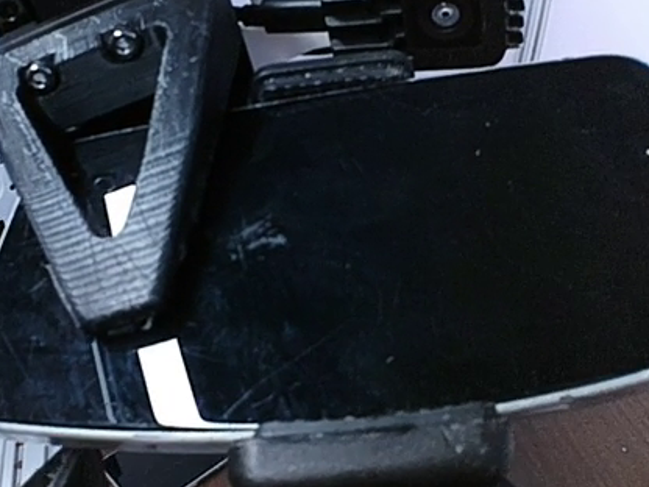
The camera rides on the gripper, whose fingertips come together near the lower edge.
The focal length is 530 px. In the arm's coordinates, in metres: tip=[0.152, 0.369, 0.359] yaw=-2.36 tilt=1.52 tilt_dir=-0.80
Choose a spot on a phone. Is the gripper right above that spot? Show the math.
Phone: at (150, 479)
Spot straight below the gripper: (265, 466)
Offset right in the image ≈ -0.069 m
Offset up in the image ≈ 0.193 m (measured in the arm's xy plane; from this camera angle, the point appears below the landing spot)
Image right, in the arm's axes = (cos(yaw), sin(yaw)) = (cos(-2.36), sin(-2.36)) = (-0.710, -0.704)
Image up, in the arm's axes = (-sin(yaw), cos(yaw)) = (0.704, -0.710)
Move = offset right · image right + offset up · image up = -0.069 · (-0.710, -0.704) + 0.193 · (0.704, -0.710) = (0.185, -0.088) m
Target = tip + move = (0.152, 0.369) + (0.185, -0.088) = (0.337, 0.281) m
Distance to move = √(0.185² + (-0.088)²) = 0.205 m
Lined up (within 0.02 m)? 0.205 ≥ 0.02, so no
